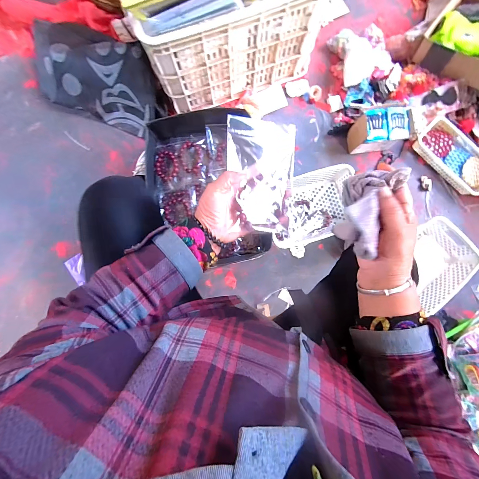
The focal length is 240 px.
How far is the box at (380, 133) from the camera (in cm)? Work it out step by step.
Edge pixels: (346, 135), (414, 126)
True size ≈ 21.5 cm
Size in the image = √((414 − 346)² + (135 − 126)²) = 69 px
Depth = focal length × true size ÷ size in the image = 240 × 21.5 ÷ 69 = 74.8 cm
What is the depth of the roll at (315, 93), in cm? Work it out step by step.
Edge pixels: (315, 85), (315, 101)
True size ≈ 5.7 cm
Size in the image = 101 − 85 = 16 px
Depth = focal length × true size ÷ size in the image = 240 × 5.7 ÷ 16 = 85.5 cm
